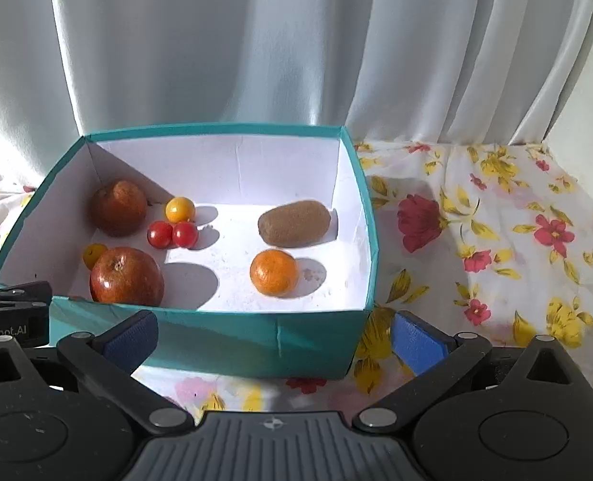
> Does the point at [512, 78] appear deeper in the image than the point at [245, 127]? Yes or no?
yes
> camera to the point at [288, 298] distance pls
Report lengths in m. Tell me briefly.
0.330 meters, roughly.
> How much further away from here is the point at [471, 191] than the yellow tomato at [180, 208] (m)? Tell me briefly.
The point at [471, 191] sits 0.064 meters further back.
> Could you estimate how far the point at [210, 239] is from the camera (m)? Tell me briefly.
It's 0.375 meters away.
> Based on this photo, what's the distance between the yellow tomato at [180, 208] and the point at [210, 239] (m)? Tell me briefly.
Just about 0.047 meters.
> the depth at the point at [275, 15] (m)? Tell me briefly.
That's 0.331 meters.
